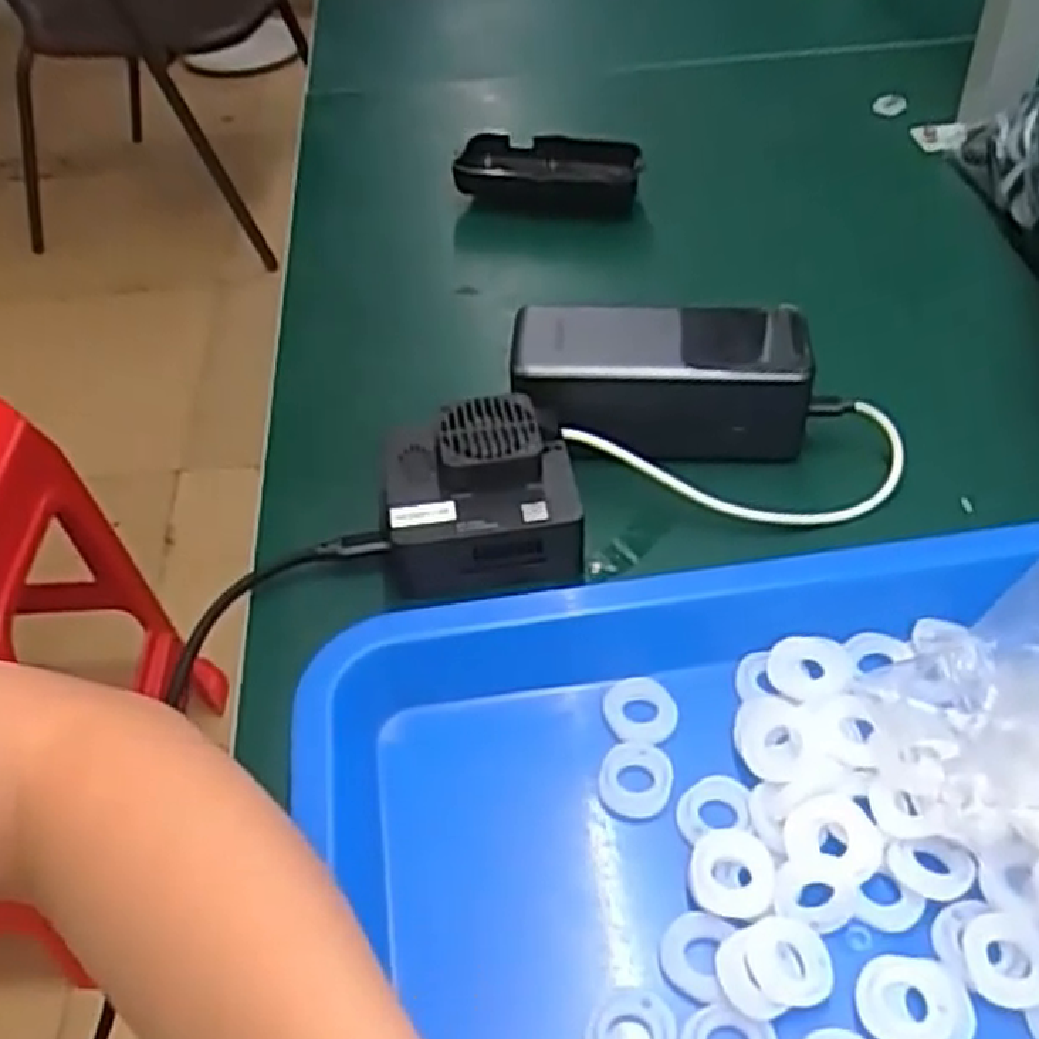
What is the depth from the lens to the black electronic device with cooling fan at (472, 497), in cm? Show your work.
Opposite edges: (486, 395), (485, 594)
Physical size across the view ≈ 8.2 cm
Size in pixels = √((486 − 485)² + (594 − 395)²) = 199 px
Focal length ≈ 1090 px
Distance from the camera = focal length × physical size / size in pixels = 1090 × 8.2 / 199 = 44.9 cm
